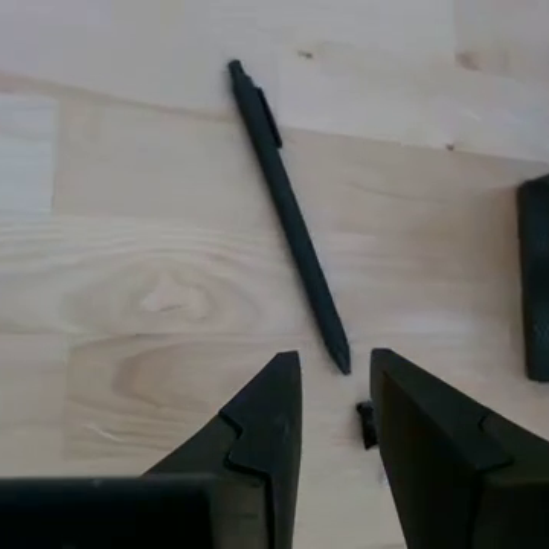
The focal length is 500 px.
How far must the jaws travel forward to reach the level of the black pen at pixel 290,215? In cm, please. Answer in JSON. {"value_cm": 11.7}
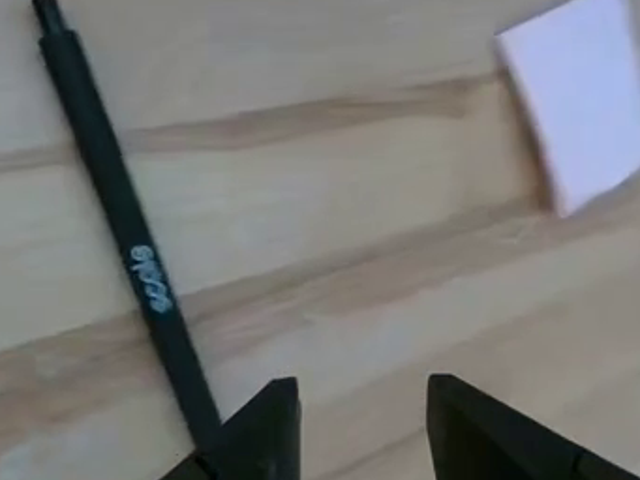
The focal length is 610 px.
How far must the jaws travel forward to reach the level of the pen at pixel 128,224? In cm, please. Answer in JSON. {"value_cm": 6.1}
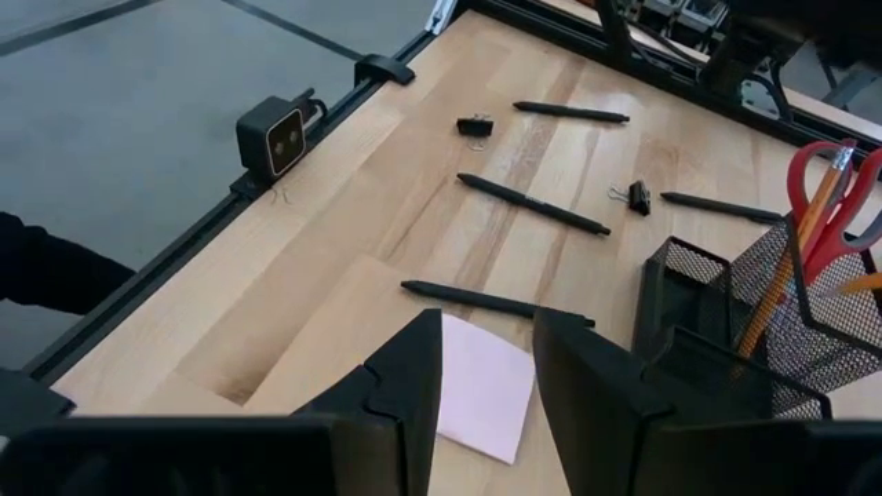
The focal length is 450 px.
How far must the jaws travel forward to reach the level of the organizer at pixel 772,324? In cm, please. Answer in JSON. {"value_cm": 16.5}
